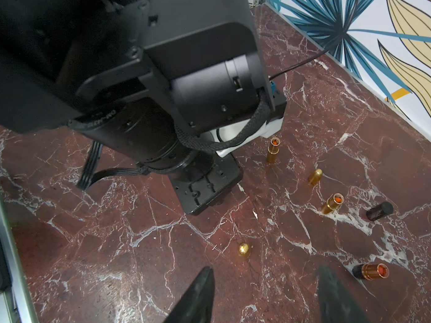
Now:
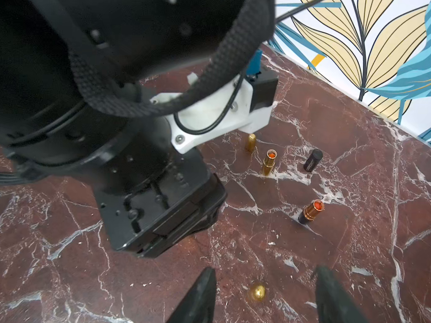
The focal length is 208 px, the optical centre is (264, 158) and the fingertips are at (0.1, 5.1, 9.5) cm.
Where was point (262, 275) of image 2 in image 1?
[307, 321]
